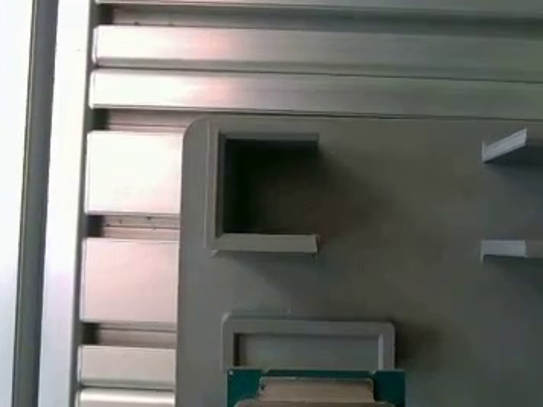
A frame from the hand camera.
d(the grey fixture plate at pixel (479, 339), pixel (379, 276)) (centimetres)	4
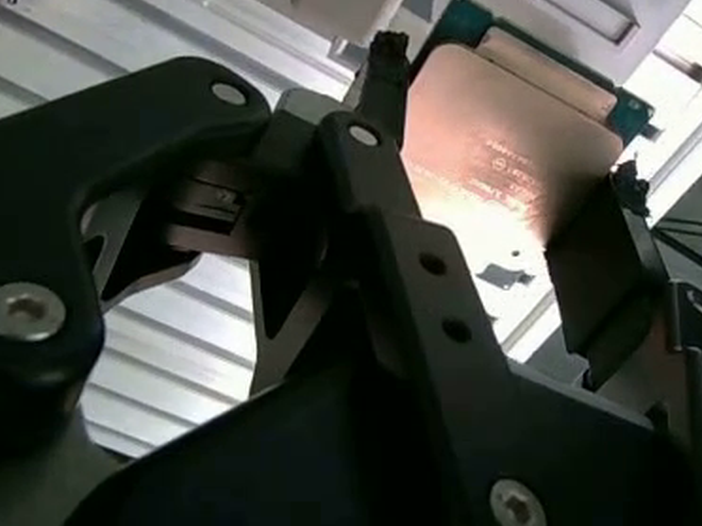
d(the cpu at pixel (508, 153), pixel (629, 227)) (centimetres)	3
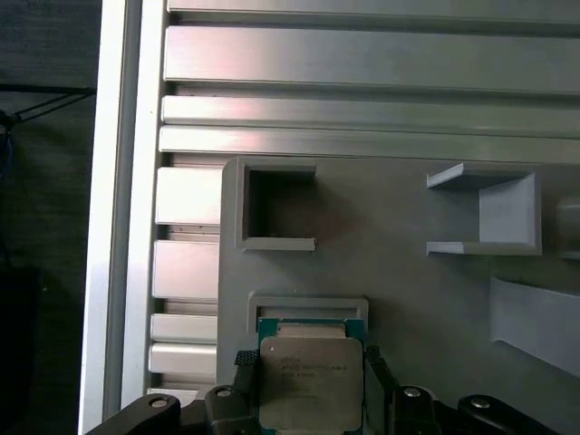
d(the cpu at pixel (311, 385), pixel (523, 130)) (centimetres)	17
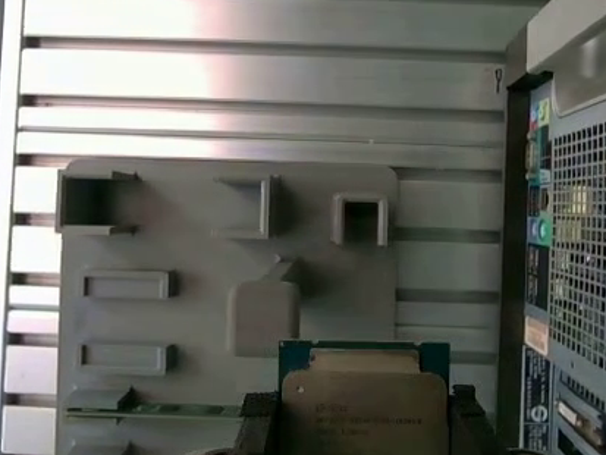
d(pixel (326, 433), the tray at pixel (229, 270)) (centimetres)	24
